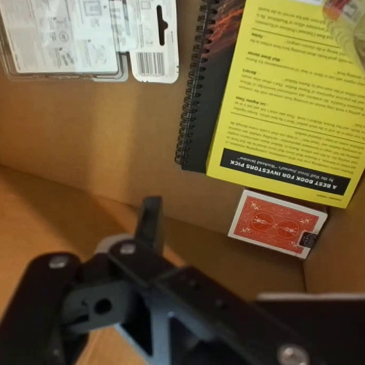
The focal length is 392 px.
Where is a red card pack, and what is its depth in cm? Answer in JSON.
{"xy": [276, 222], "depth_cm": 42.3}
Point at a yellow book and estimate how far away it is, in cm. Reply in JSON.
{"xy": [298, 114], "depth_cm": 34.0}
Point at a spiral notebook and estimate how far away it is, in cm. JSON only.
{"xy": [198, 141], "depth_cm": 40.0}
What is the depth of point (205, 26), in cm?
35.0
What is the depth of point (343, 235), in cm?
36.1
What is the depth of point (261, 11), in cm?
30.8
